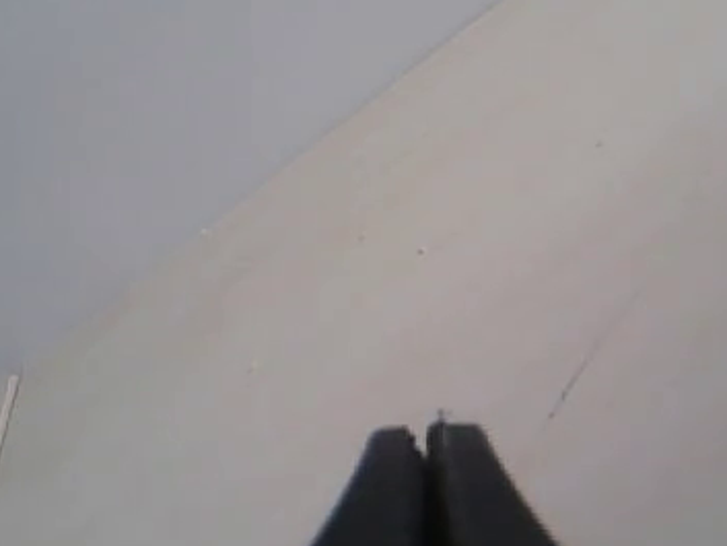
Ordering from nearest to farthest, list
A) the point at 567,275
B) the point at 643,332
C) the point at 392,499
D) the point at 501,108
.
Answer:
the point at 392,499, the point at 643,332, the point at 567,275, the point at 501,108

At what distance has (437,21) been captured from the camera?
663 mm

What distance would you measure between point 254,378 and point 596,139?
8.40 inches

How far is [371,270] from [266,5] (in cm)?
20.7

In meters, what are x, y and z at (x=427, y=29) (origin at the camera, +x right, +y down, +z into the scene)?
(0.042, -0.161, 0.666)

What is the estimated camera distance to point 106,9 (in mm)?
619

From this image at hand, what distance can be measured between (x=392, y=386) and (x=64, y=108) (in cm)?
32.1

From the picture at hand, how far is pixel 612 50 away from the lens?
1.722ft

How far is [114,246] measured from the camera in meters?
0.709

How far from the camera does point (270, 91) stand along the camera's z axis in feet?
2.192

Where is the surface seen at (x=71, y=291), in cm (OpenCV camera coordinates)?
(-20.4, 1.2, 72.3)

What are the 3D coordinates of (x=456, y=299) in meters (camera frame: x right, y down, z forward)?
(0.043, 0.012, 0.466)

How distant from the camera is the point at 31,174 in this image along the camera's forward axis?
669 millimetres

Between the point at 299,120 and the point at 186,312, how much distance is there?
5.90 inches

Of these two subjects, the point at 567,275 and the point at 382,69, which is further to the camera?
the point at 382,69

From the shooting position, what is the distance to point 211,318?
2.024 feet

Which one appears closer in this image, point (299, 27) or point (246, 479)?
point (246, 479)

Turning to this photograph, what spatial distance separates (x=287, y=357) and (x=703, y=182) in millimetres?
229

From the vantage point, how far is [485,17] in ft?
2.150

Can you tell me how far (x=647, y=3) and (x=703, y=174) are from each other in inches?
6.36

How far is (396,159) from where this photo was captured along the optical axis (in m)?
0.600

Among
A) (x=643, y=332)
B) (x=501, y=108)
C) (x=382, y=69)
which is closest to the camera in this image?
(x=643, y=332)

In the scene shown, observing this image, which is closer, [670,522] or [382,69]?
[670,522]
